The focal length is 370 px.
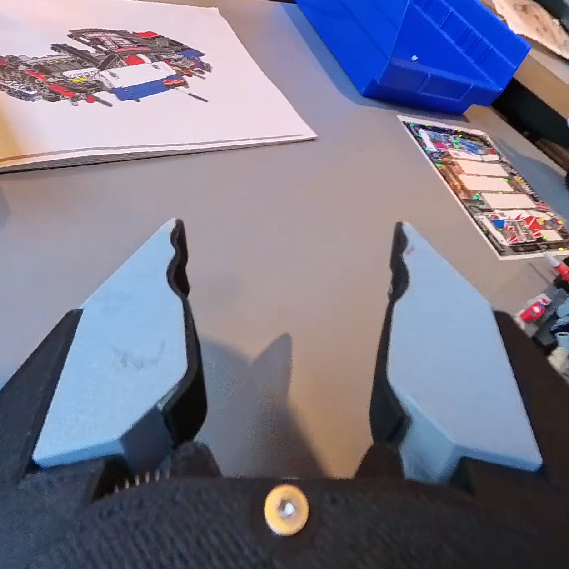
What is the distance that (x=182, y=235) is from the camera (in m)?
0.12

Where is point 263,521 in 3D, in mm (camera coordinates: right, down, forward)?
(-3, 31, 52)

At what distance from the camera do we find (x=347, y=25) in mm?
395

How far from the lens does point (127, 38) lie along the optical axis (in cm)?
28.5

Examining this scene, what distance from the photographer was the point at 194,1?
36.8cm

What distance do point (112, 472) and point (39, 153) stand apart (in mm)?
200

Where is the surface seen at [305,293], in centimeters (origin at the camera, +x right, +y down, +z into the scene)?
(1.3, 0.4, 22.2)

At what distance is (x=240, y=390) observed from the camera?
17.7cm

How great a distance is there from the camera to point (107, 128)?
224 mm

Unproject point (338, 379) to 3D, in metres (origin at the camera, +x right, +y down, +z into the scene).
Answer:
(0.029, 0.050, 0.200)

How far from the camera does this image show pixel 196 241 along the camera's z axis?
0.694 feet

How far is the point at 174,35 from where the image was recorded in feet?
1.03

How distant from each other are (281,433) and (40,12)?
336 mm

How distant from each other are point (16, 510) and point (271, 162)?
0.837ft

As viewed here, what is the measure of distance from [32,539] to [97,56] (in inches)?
12.06

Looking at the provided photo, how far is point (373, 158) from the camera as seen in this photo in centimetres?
33.5
